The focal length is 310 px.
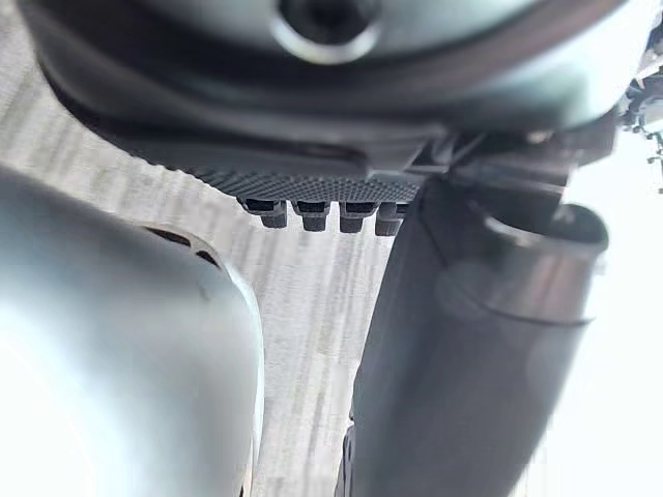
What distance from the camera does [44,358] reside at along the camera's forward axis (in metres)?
0.083

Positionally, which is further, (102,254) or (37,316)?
(102,254)

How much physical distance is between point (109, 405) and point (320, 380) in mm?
674

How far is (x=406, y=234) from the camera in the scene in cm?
6.5

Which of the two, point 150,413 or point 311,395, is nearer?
point 150,413

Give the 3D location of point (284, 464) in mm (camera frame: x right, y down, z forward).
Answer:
(-130, 427, 663)

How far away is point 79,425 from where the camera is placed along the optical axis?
0.085m

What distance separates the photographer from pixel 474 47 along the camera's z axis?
4.0cm

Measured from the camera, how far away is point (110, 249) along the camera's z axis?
110 millimetres

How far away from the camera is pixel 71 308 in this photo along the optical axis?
0.092 m

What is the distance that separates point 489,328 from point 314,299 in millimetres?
705

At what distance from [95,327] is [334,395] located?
708 mm

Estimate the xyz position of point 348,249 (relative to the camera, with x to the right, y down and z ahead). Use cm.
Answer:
(0.9, -4.2, 81.7)

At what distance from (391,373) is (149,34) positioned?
0.070 meters

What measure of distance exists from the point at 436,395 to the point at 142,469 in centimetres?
9.6

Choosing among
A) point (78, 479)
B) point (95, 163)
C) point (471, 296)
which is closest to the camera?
point (471, 296)

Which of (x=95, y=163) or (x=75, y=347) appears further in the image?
(x=95, y=163)

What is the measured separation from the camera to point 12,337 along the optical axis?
0.080 metres

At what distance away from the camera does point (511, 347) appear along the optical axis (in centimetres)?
5.5

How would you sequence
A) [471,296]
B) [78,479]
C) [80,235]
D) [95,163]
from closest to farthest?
[471,296] → [78,479] → [80,235] → [95,163]

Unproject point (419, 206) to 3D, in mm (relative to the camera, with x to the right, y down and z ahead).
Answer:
(15, -12, 62)

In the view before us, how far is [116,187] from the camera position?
0.605 metres
